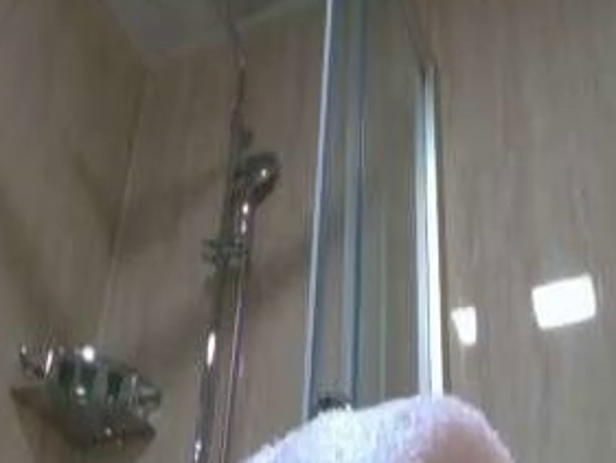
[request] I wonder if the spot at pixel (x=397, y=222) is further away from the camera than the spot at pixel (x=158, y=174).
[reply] no
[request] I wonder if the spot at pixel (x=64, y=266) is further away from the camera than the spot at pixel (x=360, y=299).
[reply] yes
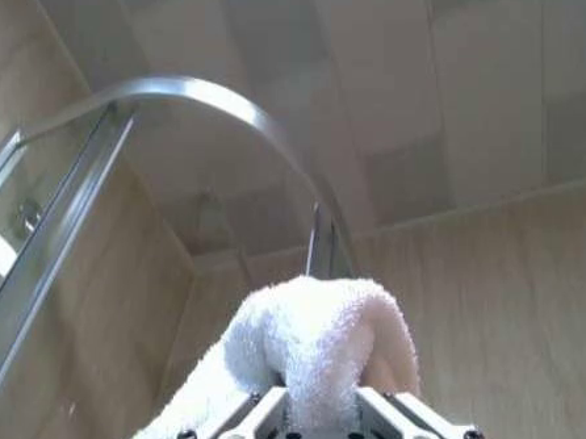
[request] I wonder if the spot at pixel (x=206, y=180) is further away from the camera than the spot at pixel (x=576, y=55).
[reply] yes
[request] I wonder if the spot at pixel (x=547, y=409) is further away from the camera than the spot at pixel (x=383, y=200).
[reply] no
